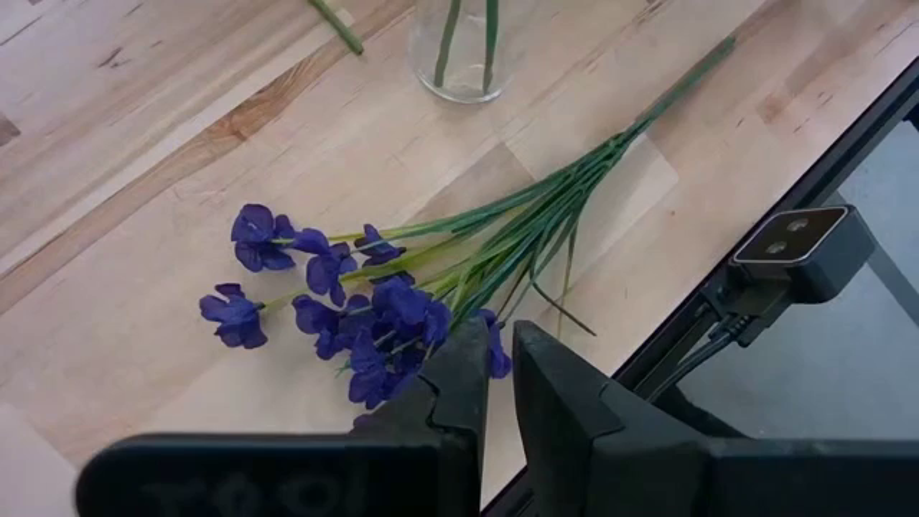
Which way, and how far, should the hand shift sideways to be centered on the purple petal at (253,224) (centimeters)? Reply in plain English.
Something like 10.5 cm left.

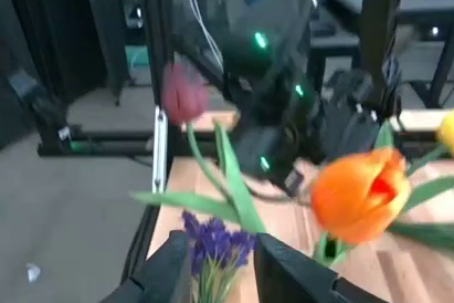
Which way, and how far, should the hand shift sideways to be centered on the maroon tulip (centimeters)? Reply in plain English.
Something like 1.7 cm left.

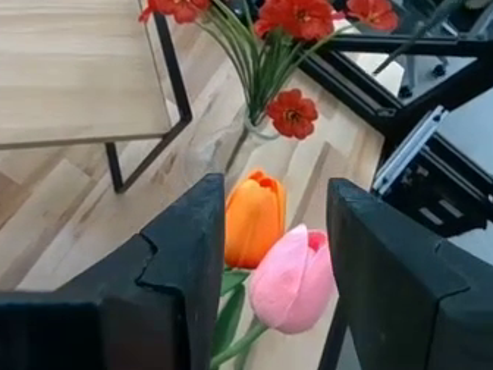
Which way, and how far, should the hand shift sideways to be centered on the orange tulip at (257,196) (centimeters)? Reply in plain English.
Something like 0.2 cm left.

